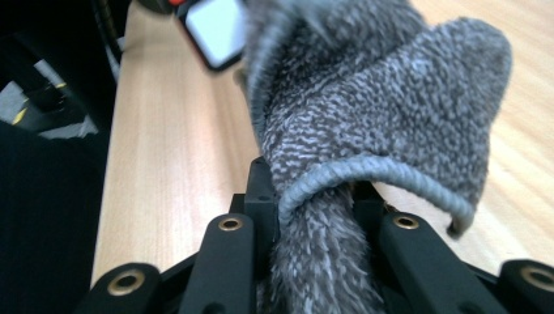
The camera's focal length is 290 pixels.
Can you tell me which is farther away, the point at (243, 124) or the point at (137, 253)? point at (243, 124)
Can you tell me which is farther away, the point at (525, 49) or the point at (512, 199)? point at (525, 49)
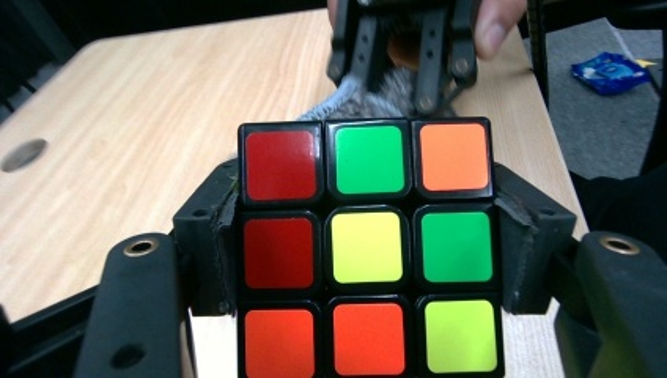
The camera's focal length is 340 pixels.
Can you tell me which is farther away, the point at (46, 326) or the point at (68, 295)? point at (68, 295)
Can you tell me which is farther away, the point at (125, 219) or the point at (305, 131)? point at (125, 219)
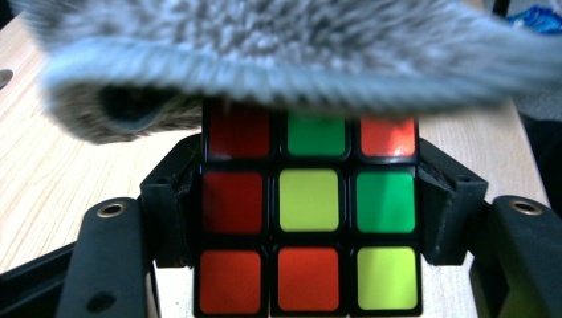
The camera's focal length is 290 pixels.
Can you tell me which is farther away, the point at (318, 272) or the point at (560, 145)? point at (560, 145)
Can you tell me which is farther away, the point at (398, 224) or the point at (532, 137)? point at (532, 137)
